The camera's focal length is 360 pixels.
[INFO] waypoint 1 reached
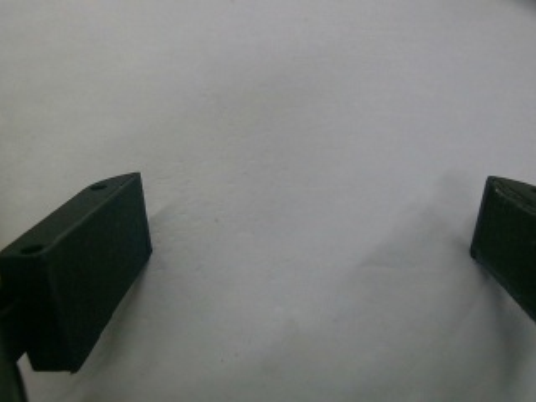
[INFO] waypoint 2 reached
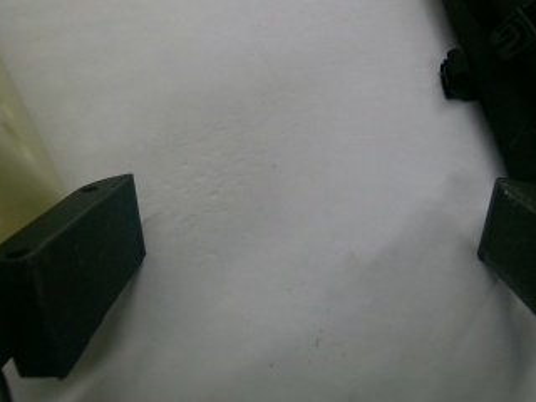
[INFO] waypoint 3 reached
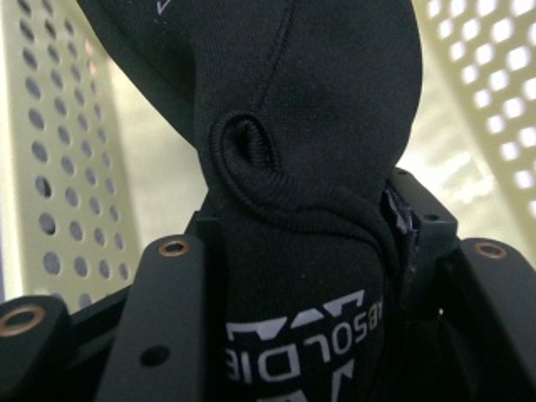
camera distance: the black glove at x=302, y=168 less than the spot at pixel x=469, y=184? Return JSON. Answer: {"value": true}
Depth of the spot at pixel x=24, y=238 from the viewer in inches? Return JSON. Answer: {"value_in": 4.9}
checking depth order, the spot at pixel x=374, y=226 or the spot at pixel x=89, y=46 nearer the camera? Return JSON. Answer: {"value": "spot at pixel x=374, y=226"}
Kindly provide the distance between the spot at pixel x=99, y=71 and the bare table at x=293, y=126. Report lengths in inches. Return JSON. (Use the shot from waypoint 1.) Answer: {"value_in": 2.7}
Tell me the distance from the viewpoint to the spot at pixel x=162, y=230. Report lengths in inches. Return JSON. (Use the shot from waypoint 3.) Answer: {"value_in": 7.9}
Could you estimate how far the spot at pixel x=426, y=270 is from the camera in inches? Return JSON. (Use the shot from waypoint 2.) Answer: {"value_in": 3.7}
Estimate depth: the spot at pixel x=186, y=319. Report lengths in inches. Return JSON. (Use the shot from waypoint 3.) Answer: {"value_in": 2.3}
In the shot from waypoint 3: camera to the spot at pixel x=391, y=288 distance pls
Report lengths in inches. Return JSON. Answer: {"value_in": 3.2}
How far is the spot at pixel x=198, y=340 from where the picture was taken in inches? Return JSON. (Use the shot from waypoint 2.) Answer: {"value_in": 3.5}
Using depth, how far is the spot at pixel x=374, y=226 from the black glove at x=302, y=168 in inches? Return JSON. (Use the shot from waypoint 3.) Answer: {"value_in": 0.8}
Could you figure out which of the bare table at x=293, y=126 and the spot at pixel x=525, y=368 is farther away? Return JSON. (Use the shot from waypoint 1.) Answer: {"value": "bare table at x=293, y=126"}
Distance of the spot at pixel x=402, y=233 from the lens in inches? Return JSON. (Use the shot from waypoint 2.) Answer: {"value_in": 3.9}
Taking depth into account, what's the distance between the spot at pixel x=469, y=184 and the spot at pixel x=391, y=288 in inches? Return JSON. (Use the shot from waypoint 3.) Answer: {"value_in": 5.1}
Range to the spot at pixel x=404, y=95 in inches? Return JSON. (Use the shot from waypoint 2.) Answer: {"value_in": 4.6}
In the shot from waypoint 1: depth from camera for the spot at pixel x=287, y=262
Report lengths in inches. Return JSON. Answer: {"value_in": 3.8}
